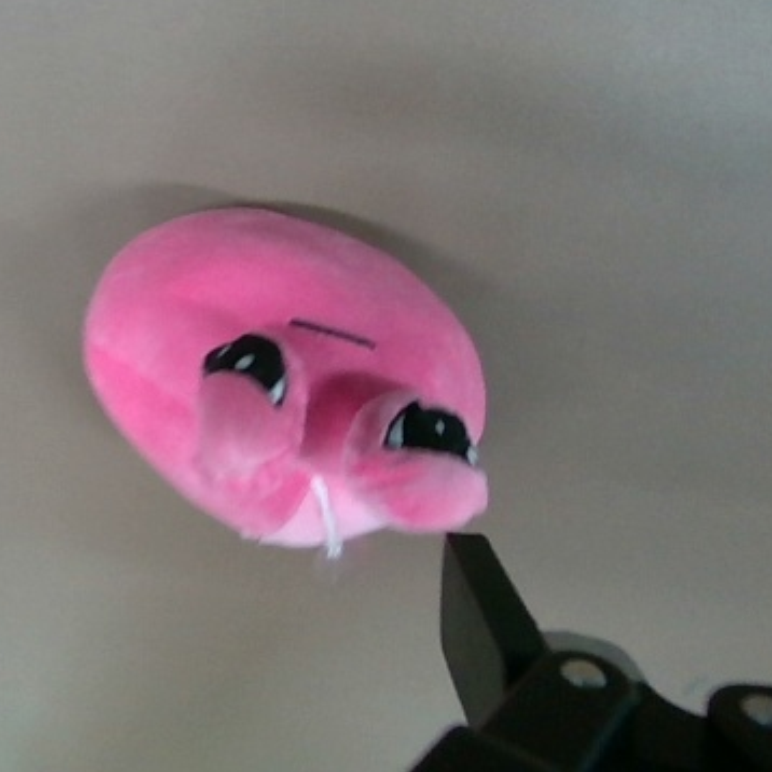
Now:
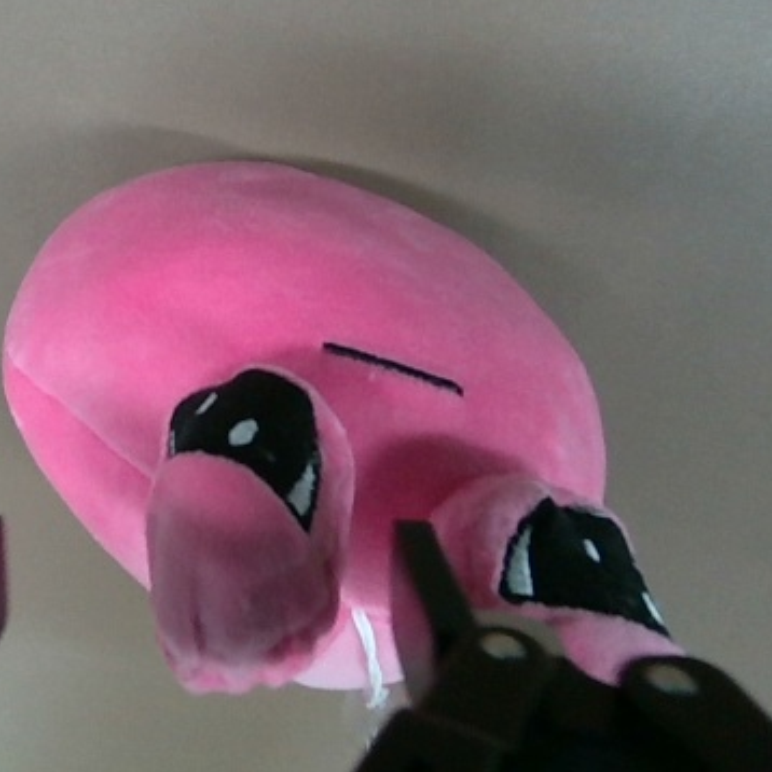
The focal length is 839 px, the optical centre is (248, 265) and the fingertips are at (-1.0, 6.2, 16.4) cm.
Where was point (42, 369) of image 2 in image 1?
[117, 344]
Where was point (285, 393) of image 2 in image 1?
[268, 344]
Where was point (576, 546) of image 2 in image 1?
[430, 424]
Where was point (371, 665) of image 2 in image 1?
[327, 524]
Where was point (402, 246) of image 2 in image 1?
[340, 261]
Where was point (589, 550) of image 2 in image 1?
[438, 427]
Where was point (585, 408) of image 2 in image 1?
[461, 360]
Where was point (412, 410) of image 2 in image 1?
[343, 357]
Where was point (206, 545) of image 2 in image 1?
[225, 414]
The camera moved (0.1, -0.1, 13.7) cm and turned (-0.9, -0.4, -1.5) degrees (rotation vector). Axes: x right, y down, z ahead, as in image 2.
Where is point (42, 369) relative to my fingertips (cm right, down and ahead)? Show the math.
Match in image 1: (117, 344)
Lens distortion: small
With the camera's turn undone = (117, 344) rotated by (0.9, 0.4, 1.5) degrees = (121, 327)
Parallax in x = 121 - 42 = 79 px
Pixels from centre = 121 - 248 = -127 px
Depth = (focal length * move right - pixels from centre * move ahead) / parallax = (839 * 0.1 - (-127) * 13.7) / 79 = (83.9 - (-1739.9)) / 79 = 1823.8 / 79 = 23.1 cm
Right of the camera = (x - centre x) * depth / focal length = (42 - 248) * 23.1 / 839 = -5.7 cm
Down from the camera = (y - centre y) * depth / focal length = (369 - 265) * 23.1 / 839 = 2.9 cm
From the fingertips = (right, down, depth) - fingertips = (-5.7, 2.9, 23.1) - (-1.0, 6.2, 16.4) = (-4.7, -3.3, 6.7) cm
Between the fingers? no
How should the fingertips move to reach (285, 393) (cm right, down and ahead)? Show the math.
Match in image 1: (268, 344)
Lens distortion: small
With the camera's turn undone = (268, 344) rotated by (0.9, 0.4, 1.5) degrees = (272, 331)
Parallax in y = 331 - 393 = -62 px
Pixels from centre = 331 - 265 = 66 px
Depth = (focal length * move down - pixels from centre * move ahead) / parallax = (839 * (-0.1) - 66 * 13.7) / (-62) = (-83.9 - 904.2) / (-62) = -988.1 / (-62) = 15.9 cm
Right of the camera = (x - centre x) * depth / focal length = (285 - 248) * 15.9 / 839 = 0.7 cm
Down from the camera = (y - centre y) * depth / focal length = (393 - 265) * 15.9 / 839 = 2.4 cm
From the fingertips = (right, down, depth) - fingertips = (0.7, 2.4, 15.9) - (-1.0, 6.2, 16.4) = (1.7, -3.8, -0.5) cm
Between the fingers? no
